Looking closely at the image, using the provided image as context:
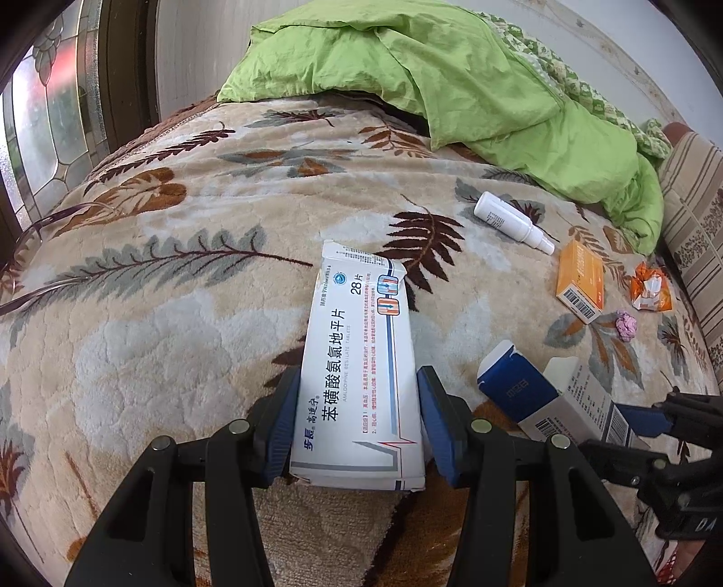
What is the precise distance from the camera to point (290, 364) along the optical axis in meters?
0.127

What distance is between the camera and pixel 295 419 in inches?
3.91

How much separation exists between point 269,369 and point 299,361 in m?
0.015

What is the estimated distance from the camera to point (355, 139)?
339mm

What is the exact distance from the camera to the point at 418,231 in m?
0.218

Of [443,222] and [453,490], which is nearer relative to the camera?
[453,490]

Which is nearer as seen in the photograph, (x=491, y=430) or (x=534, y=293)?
(x=491, y=430)

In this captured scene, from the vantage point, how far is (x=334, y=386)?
111 millimetres

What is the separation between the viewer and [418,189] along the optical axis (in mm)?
267

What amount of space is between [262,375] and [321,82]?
0.460 m

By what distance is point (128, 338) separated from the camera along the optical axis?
112 millimetres

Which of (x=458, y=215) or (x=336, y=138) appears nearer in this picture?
(x=458, y=215)

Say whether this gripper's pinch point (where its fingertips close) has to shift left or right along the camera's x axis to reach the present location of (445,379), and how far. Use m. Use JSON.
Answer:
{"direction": "right", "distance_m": 0.045}

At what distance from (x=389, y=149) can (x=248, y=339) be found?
0.321 metres

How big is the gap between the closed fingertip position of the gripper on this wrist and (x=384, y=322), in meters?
0.028

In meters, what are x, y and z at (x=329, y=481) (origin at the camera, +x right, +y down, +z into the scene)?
(-0.011, 0.066, 0.086)

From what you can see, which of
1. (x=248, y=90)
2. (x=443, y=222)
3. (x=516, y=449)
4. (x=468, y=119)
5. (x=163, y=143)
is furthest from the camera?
(x=248, y=90)

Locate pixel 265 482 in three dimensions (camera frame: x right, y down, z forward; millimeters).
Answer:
(-26, 50, 62)

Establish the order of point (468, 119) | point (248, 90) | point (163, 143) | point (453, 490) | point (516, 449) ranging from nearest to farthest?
point (516, 449) < point (453, 490) < point (163, 143) < point (468, 119) < point (248, 90)

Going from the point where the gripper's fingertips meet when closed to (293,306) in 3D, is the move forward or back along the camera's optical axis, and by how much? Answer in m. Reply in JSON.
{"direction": "forward", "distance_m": 0.019}

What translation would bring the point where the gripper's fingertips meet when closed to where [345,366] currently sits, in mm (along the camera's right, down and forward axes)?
(-6, -7, -13)

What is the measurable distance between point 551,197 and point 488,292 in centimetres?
35.8

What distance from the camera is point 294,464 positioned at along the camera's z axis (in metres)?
0.089

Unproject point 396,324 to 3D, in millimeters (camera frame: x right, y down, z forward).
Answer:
(17, 11, 136)

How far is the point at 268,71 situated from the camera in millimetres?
369

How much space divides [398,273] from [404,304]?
21 millimetres

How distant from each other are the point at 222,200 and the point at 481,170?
0.359 metres
